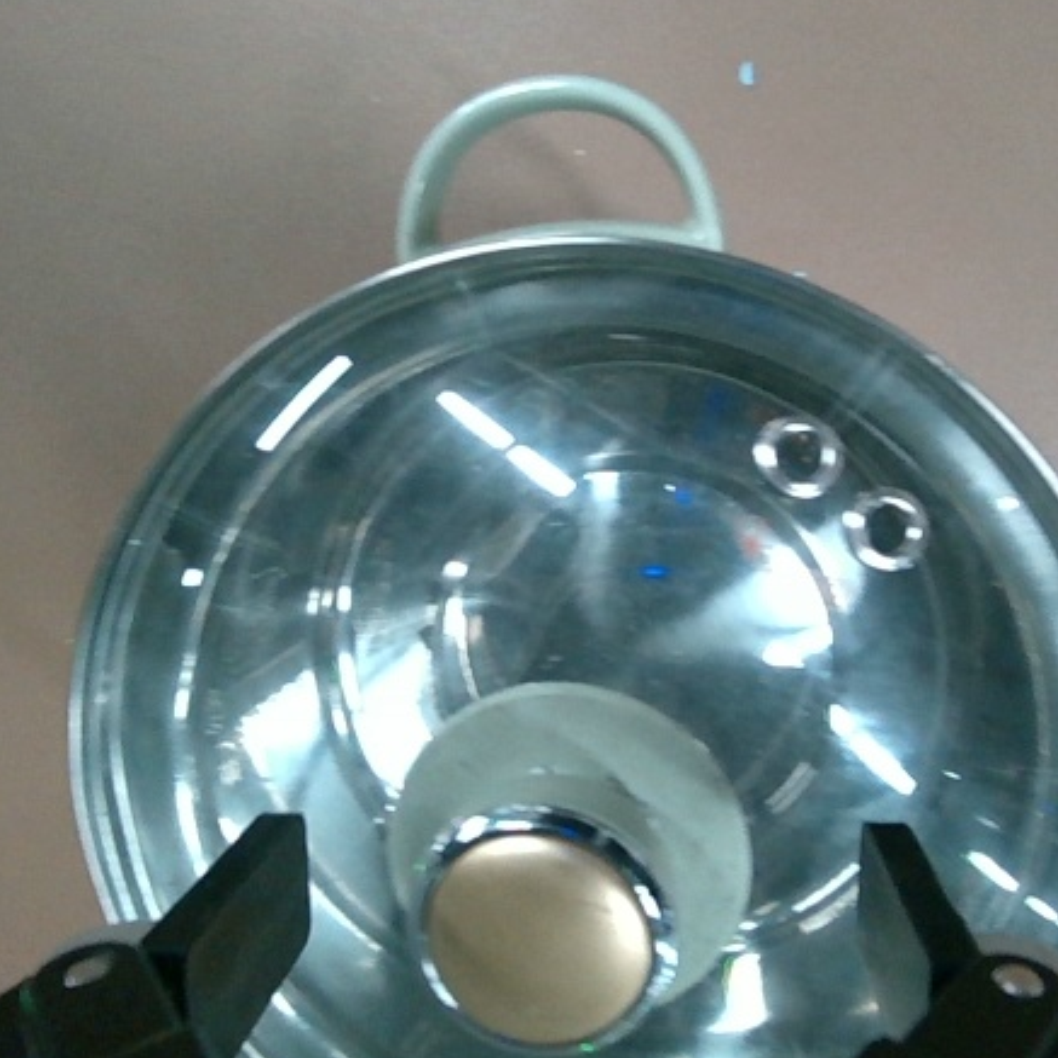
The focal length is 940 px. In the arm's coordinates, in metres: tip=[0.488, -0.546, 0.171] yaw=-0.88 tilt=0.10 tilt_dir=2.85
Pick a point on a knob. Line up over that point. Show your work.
Knob: at (545, 940)
Spot straight below the gripper: (585, 873)
Offset right in the picture ≈ -0.004 m
Offset up in the picture ≈ 0.000 m
Picture right, in the arm's axes = (cos(yaw), sin(yaw)) = (cos(-0.88), sin(-0.88)) = (0.637, -0.771)
Picture up, in the arm's axes = (-sin(yaw), cos(yaw)) = (0.771, 0.637)
Move = offset right × picture right + offset up × picture up = -0.004 × (0.637, -0.771) + 0.000 × (0.771, 0.637) = (-0.003, 0.003) m
Goal = tip + move = (0.488, -0.546) + (-0.003, 0.003) = (0.485, -0.543) m
Length of the move = √((-0.003)² + 0.003²) = 0.004 m
Lined up to begin with (within 0.02 m)? 0.004 < 0.02, so yes
